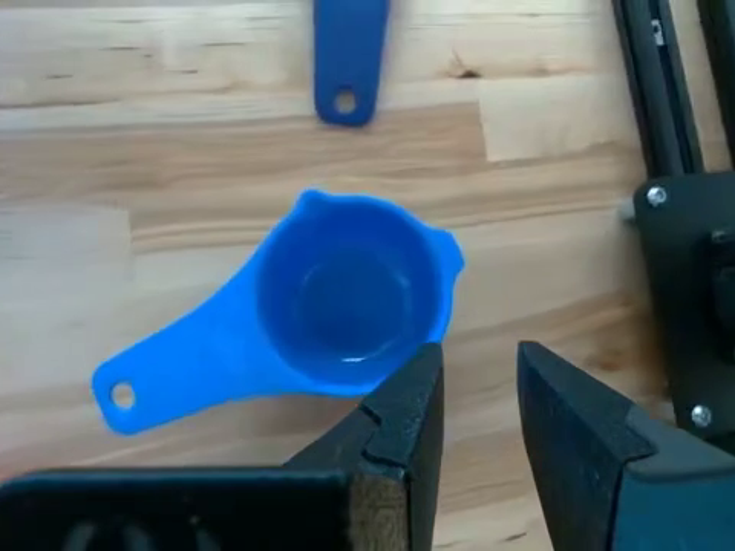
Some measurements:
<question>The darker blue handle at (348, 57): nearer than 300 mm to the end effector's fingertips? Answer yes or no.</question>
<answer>yes</answer>
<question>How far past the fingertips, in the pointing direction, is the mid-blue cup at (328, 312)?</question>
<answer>8.7 cm</answer>
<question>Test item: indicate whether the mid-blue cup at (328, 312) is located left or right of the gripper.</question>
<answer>left</answer>
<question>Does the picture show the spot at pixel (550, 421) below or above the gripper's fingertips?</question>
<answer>below</answer>
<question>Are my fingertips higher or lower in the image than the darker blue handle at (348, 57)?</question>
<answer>lower</answer>
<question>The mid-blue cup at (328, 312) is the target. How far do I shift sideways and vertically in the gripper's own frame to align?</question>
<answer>5.5 cm to the left / 2.8 cm down</answer>
